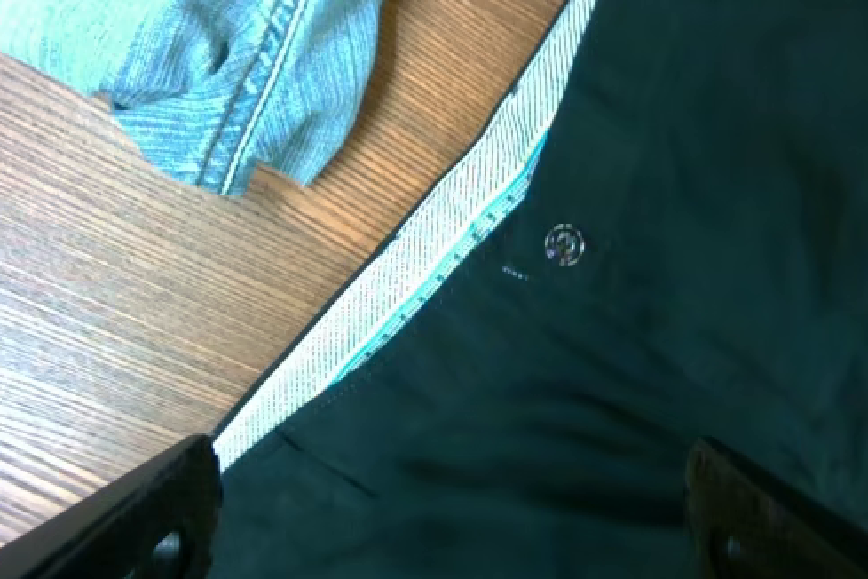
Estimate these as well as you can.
Considering the location of the small snap button located at (565,244), what displacement along the camera's left/right, up/down and forward/back would the cloth located at (217,29) need to reach it? (Unit: cm) Count right and up and forward as positive.
=> [10.7, -5.8, 6.1]
Would the gripper's fingertips pass the black fabric located at (781,169) on a forward move of 23 centimeters?
=> Yes.
To line up with the black fabric located at (781,169), should the gripper head left or head right?
=> right
in the photo, does the cloth located at (217,29) have to go down or up to get to the black fabric located at (781,169)?
=> down
